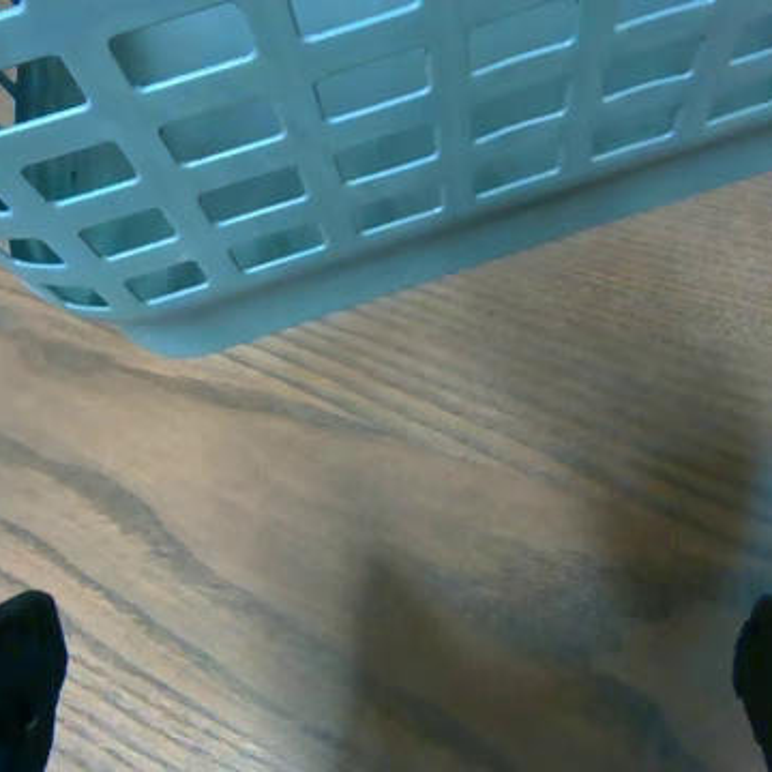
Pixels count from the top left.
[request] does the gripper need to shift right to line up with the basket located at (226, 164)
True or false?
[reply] False.
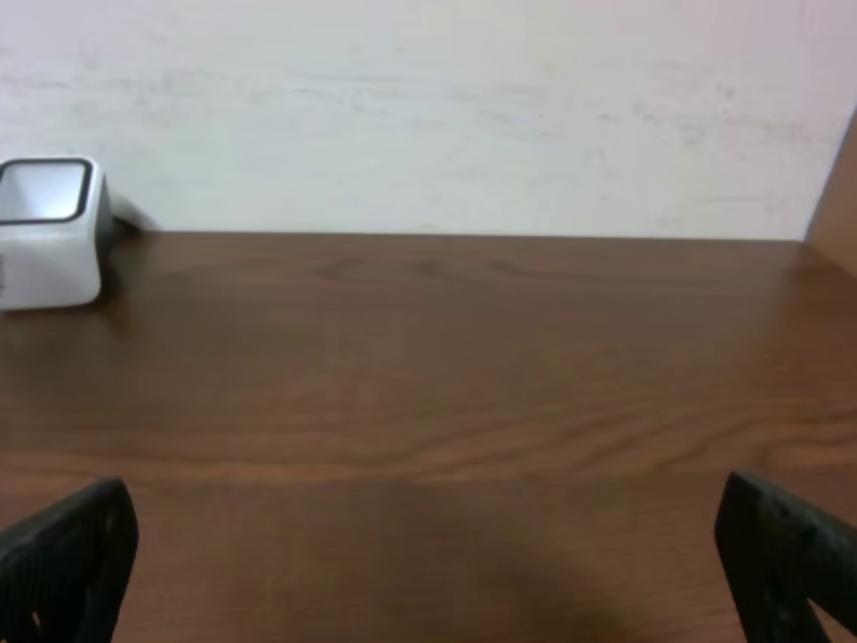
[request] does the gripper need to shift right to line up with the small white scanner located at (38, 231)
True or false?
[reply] False.
